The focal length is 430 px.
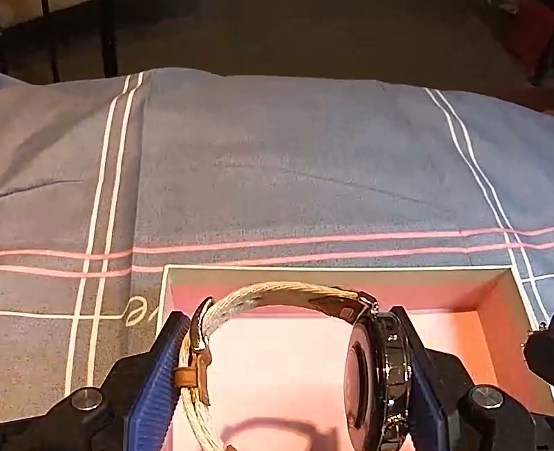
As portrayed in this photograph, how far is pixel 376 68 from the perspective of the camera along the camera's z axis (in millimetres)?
1463

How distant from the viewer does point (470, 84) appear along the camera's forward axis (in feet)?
4.949

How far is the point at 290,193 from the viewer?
1.012ft

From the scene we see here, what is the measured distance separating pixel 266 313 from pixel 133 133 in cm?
18.2

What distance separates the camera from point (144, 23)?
1464 millimetres

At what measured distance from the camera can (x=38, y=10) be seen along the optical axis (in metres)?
0.981

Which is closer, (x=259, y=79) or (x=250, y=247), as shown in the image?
(x=250, y=247)

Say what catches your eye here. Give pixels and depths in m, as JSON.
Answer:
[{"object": "wristwatch", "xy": [374, 389], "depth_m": 0.098}, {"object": "blue-grey cover", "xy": [289, 156], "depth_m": 0.331}, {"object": "open pink box", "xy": [492, 295], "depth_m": 0.242}, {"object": "pale strap", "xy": [202, 429], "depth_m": 0.102}]

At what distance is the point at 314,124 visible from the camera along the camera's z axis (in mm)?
362

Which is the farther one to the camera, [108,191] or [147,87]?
[147,87]

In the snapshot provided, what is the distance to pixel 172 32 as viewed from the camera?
4.731 feet

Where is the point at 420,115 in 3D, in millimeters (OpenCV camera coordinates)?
(141, -108, 393)

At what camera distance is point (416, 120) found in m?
0.385

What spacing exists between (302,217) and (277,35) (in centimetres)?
141.7

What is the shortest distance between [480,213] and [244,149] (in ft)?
0.656

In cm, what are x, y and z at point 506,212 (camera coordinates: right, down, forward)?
(19.8, -1.0, 32.8)

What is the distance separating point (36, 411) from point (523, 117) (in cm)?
52.8

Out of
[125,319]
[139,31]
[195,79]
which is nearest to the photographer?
[125,319]
